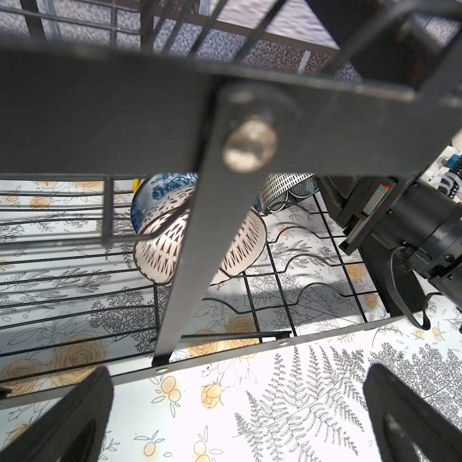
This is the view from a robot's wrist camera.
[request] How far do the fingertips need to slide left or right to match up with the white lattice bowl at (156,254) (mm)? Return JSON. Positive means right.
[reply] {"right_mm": -70}
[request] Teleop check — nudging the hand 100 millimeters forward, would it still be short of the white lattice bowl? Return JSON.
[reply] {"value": true}
